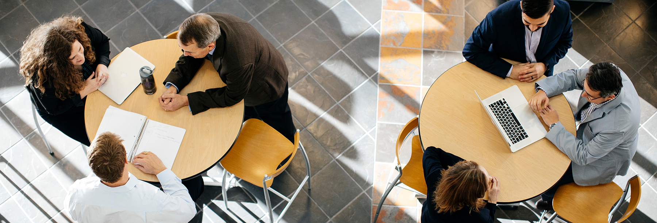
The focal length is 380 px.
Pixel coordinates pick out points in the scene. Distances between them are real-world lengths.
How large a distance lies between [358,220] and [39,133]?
9.78ft

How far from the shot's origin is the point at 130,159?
2.32 metres

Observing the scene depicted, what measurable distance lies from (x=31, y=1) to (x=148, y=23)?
1.24 metres

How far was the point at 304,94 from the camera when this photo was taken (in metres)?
3.71

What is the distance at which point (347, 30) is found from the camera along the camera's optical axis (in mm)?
3963

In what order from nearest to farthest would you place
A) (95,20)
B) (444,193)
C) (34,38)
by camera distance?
(444,193)
(34,38)
(95,20)

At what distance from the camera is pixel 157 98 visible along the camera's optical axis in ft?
8.29

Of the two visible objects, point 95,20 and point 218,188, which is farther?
point 95,20

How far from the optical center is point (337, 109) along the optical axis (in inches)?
144

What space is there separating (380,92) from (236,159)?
1.62 m

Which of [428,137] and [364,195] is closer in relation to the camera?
[428,137]

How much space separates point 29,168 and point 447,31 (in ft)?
13.6

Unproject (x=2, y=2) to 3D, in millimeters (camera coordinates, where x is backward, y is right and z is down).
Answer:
(-3971, -3361, -1130)

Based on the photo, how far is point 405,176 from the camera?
8.92 ft

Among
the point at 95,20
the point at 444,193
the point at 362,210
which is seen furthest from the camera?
the point at 95,20

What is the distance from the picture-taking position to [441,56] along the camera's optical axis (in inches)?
153

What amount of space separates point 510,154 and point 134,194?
2.23m

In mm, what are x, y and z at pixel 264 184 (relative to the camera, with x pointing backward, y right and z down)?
(-2502, -416, 477)

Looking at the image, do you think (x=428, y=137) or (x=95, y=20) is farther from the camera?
(x=95, y=20)

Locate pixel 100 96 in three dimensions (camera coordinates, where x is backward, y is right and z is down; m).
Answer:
(-2.53, -1.50, -0.10)

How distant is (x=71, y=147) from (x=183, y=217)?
1.89m

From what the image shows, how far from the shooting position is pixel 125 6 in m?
4.02

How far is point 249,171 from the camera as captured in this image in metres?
2.65
